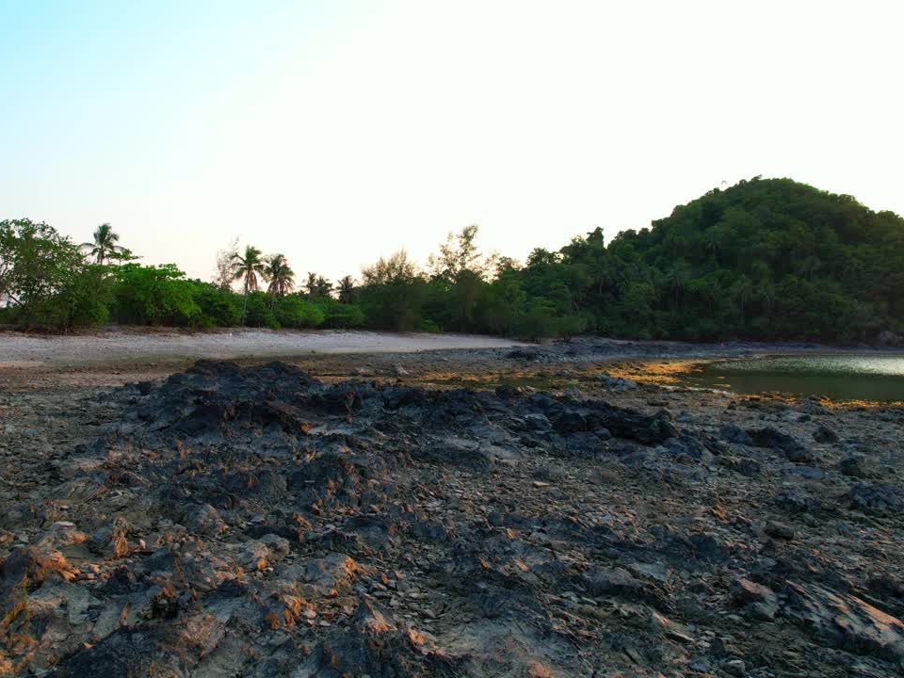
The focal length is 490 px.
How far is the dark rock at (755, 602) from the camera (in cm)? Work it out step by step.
Endpoints: (730, 590), (779, 609)
True span: about 36.0 cm
Span in the image = sqrt((779 - 730)^2 + (609 - 590)^2) = 53 px
Depth = focal length * true span / span in the image = 490 * 36.0 / 53 = 332.8 cm
